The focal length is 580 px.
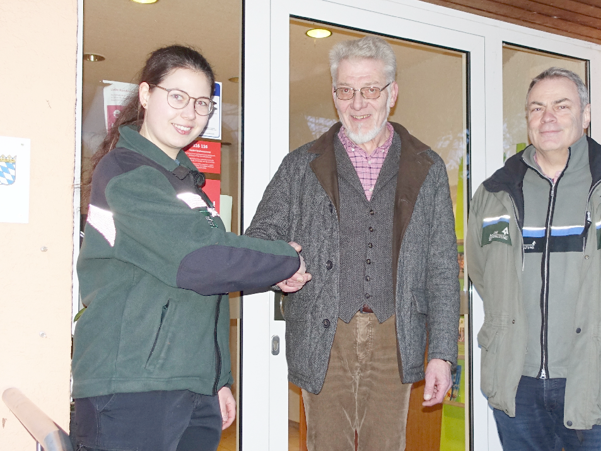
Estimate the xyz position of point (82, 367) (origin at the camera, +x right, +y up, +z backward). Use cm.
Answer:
(-52, -34, -136)

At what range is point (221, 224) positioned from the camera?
1628mm

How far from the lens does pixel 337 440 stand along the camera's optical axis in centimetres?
195

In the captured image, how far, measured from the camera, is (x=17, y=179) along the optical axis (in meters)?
1.93

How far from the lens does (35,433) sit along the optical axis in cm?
100

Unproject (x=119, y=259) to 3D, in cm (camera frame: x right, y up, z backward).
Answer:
(-44, -8, -141)

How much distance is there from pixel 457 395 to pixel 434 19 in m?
1.92

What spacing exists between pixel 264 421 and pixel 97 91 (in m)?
1.46

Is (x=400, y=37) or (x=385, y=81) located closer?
(x=385, y=81)

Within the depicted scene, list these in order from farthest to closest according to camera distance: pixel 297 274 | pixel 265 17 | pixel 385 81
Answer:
pixel 265 17 > pixel 385 81 > pixel 297 274

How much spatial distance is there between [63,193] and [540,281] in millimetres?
1730

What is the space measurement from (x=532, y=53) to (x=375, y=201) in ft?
6.14

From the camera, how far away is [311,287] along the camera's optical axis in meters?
1.97

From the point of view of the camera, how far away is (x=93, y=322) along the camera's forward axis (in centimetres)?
138

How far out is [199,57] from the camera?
1639mm

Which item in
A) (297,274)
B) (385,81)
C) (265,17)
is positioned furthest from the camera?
(265,17)

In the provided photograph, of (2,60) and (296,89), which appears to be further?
(296,89)

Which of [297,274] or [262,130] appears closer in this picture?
[297,274]

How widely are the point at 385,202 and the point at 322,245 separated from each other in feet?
0.86

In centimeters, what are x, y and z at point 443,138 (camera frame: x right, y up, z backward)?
(73, 45, -300)

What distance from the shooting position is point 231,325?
92.4 inches

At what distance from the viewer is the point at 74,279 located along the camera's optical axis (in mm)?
2039

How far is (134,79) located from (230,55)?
18.0 inches
